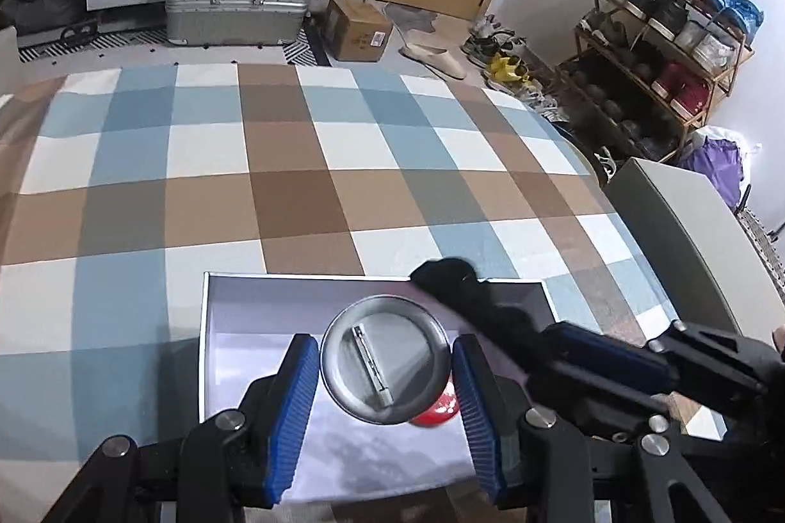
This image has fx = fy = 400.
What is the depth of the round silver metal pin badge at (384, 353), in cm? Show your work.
Real span ≈ 4.2 cm
Opposite edges: (380, 295), (389, 424)
Span in pixels = √((389 - 380)² + (424 - 295)²) = 129 px
Depth = focal length × real span / span in pixels = 400 × 4.2 / 129 = 13.0 cm
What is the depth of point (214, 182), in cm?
26.5
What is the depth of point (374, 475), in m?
0.182
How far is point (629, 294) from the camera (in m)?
0.344
